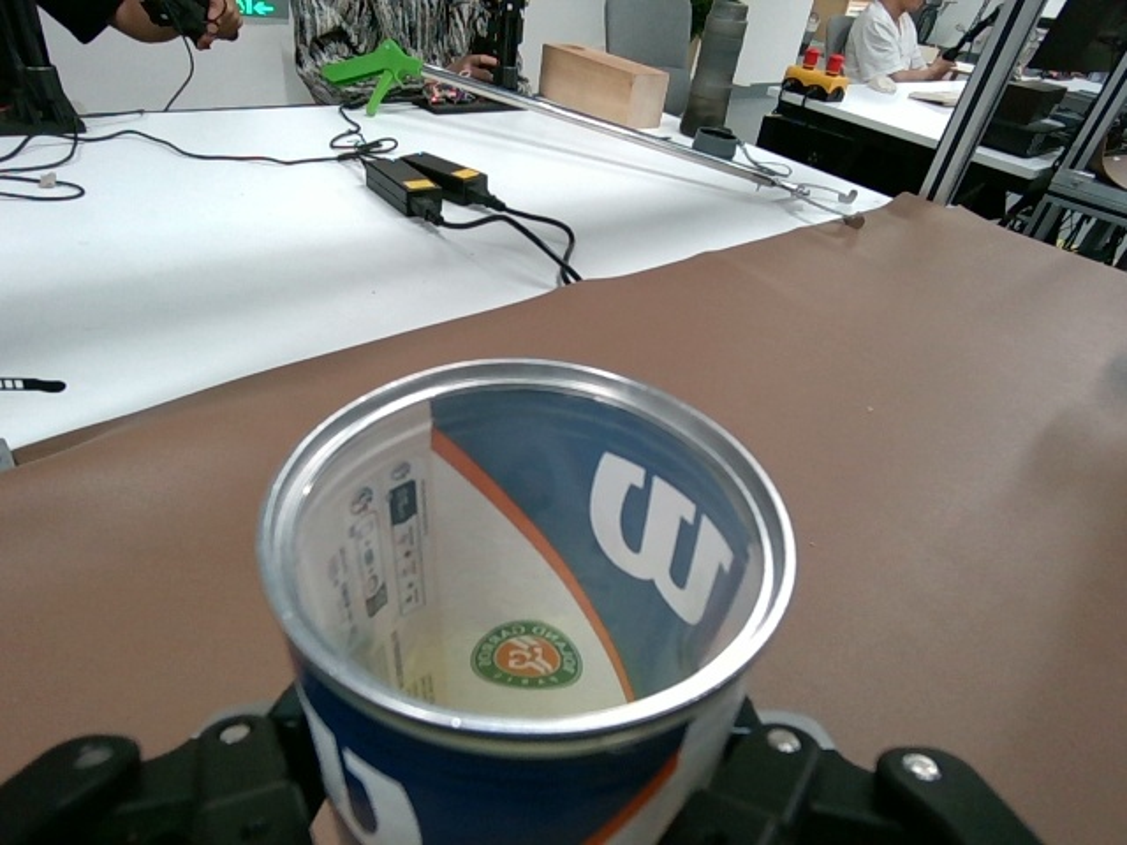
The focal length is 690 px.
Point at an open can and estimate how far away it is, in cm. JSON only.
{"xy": [493, 777], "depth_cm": 8.5}
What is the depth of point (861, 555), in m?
0.394
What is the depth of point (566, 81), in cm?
118.7
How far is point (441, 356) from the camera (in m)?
0.500
